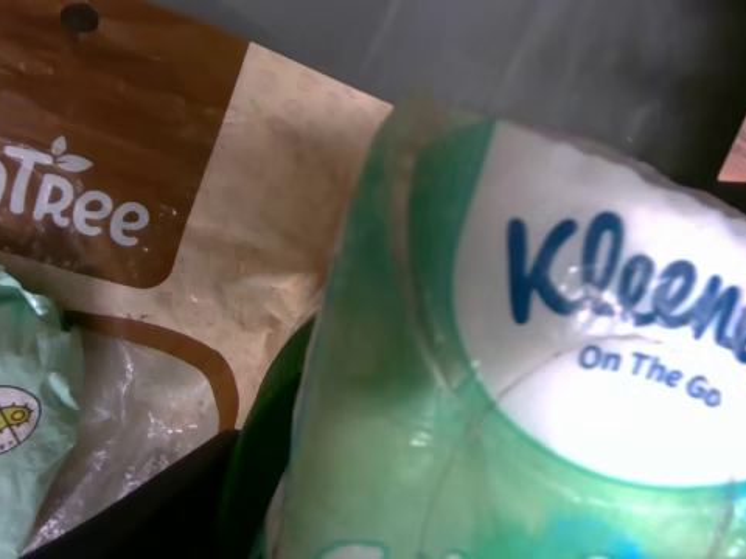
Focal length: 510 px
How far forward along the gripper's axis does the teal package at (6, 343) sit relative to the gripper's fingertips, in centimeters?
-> 1.8 cm
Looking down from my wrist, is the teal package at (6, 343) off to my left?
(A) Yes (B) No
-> A
